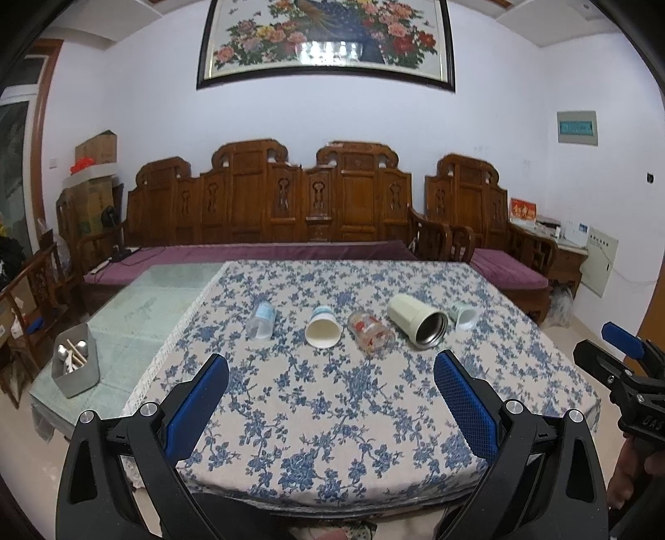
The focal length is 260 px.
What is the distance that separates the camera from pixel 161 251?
1.424 metres

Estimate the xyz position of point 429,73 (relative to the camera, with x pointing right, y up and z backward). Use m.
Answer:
(0.667, 1.436, -1.219)

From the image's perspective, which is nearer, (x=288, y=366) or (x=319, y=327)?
(x=288, y=366)

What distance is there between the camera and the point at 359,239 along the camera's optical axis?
5.199ft

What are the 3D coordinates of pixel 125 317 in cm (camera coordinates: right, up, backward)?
(-60.8, -10.4, -56.6)

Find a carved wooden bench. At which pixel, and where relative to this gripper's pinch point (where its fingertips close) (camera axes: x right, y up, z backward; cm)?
(291, 216), offset (-25.2, 44.5, -141.7)

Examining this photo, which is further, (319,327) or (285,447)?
(319,327)

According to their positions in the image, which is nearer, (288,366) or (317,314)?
(288,366)

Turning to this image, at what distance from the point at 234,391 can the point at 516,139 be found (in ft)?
7.602

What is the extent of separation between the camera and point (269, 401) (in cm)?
38.4

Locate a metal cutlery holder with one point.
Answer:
[76, 366]

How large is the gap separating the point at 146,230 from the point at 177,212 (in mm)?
320

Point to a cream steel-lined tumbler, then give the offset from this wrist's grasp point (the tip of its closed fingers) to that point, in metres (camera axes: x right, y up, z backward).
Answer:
(417,320), offset (0.170, -0.041, -0.357)

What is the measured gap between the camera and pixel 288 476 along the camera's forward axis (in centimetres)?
26.3

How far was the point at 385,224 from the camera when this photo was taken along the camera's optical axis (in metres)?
1.567

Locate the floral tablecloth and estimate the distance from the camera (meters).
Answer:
[333, 416], 0.364 meters

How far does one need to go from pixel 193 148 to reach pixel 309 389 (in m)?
1.760

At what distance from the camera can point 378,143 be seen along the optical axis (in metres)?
1.440

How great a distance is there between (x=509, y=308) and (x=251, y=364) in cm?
74.3

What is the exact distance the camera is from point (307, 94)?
1314mm

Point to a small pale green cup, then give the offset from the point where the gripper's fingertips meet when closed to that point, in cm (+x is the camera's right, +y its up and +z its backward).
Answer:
[462, 316], offset (31.7, -4.8, -42.9)

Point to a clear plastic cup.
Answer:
[261,320]

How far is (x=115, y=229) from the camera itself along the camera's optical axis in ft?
4.392
